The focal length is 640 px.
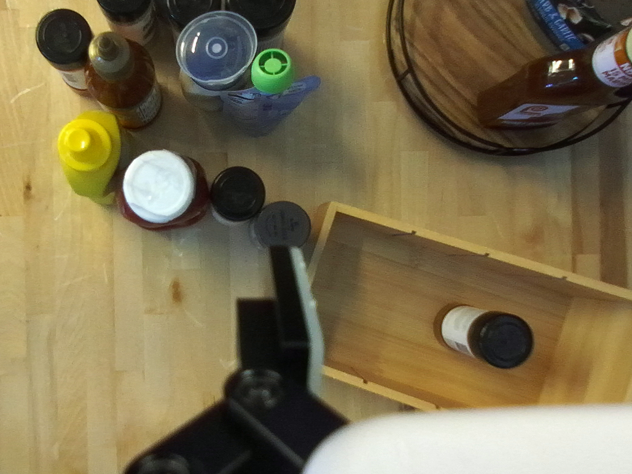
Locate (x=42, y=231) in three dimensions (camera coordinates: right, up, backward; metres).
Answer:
(-0.263, 0.006, -0.590)

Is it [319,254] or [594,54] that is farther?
[319,254]

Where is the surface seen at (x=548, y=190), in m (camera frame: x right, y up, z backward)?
(0.224, 0.045, -0.675)

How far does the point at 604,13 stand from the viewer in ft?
1.83

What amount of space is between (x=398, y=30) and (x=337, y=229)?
0.624ft

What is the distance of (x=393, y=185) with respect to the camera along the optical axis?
0.65m

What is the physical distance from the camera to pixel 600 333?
615 mm

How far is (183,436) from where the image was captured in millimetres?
109

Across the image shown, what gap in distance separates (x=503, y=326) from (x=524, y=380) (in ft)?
0.47

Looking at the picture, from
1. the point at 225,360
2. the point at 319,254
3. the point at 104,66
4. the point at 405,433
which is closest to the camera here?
the point at 405,433

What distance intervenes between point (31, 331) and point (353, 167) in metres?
0.35

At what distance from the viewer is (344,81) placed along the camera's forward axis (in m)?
0.64

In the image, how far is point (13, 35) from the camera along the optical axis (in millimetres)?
590

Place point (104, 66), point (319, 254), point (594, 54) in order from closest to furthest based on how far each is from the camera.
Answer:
point (104, 66), point (594, 54), point (319, 254)

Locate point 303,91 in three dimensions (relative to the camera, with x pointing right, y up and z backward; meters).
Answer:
(-0.012, 0.118, -0.532)

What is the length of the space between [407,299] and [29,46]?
0.44m

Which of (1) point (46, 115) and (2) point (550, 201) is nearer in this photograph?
(1) point (46, 115)

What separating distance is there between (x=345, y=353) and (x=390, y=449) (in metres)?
0.55

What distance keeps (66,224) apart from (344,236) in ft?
0.88

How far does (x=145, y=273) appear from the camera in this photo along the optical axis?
606mm

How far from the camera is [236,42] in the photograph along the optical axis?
492mm

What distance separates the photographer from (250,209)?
0.52 m

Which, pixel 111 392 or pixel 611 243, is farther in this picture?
pixel 611 243
